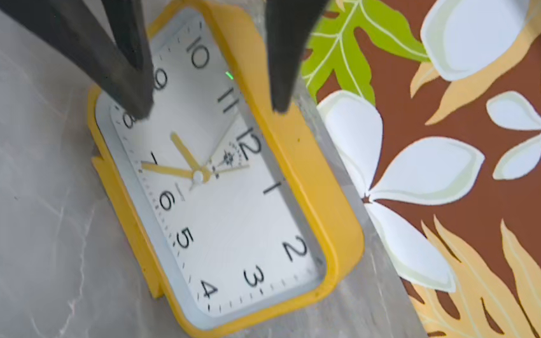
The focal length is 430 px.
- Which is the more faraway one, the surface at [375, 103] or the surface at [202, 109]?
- The surface at [375, 103].
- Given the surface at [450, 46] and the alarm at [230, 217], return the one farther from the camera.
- The surface at [450, 46].
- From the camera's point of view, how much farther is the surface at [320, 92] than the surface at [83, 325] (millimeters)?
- 344 millimeters.
